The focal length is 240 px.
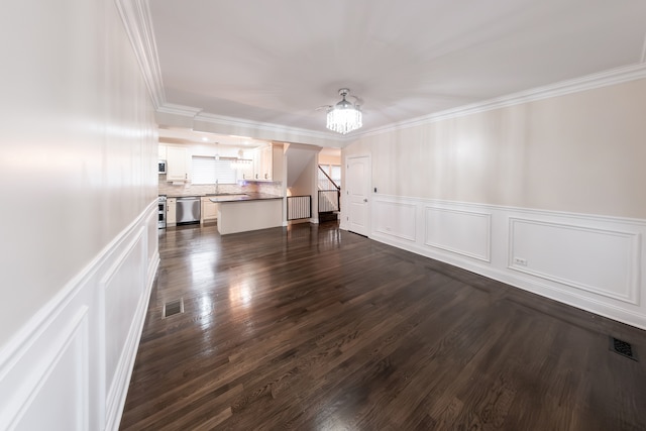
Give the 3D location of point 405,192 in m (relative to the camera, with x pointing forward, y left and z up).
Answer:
(4.86, -1.65, 0.47)

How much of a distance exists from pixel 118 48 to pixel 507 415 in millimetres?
3343

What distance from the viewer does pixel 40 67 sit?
710 millimetres

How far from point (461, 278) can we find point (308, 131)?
423cm

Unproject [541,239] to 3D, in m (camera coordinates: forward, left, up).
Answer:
(3.09, -2.80, -0.31)

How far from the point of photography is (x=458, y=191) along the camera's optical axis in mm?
3957

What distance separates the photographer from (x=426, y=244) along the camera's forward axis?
449cm

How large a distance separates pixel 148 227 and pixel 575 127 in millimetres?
5229

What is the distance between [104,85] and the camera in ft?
4.13

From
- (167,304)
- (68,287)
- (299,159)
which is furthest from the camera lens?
(299,159)

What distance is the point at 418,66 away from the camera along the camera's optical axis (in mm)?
2496

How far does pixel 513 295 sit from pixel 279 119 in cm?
459

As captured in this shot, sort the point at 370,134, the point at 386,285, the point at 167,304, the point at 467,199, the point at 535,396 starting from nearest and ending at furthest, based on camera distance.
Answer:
the point at 535,396
the point at 167,304
the point at 386,285
the point at 467,199
the point at 370,134

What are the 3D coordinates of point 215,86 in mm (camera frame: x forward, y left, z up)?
(3088, 1374, 1651)

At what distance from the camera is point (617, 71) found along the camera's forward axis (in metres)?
2.46

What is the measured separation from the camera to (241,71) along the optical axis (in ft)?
8.70

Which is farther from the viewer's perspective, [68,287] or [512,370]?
[512,370]

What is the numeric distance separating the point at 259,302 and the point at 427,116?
4014mm

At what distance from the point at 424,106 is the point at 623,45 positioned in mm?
1960

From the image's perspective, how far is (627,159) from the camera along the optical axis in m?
2.47

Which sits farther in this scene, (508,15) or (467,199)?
(467,199)

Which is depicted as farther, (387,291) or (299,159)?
(299,159)

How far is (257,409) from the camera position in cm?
150
